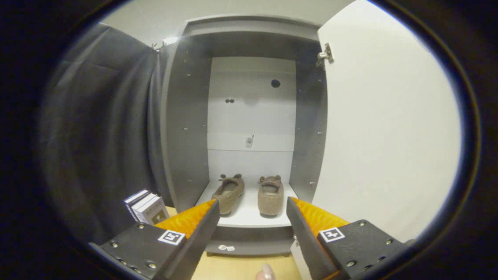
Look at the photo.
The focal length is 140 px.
the depth at the tall narrow shoe cabinet seen at (181, 125) (inches)? Answer in JSON.
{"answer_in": 12.6}
the depth at the spot at pixel (177, 201) (inches)? Answer in JSON.
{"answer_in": 11.0}
the depth at the small metal hinge seen at (326, 55) (inches)? Answer in JSON.
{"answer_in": 9.0}
the depth at the spot at pixel (273, 197) (inches)? Answer in JSON.
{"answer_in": 13.7}
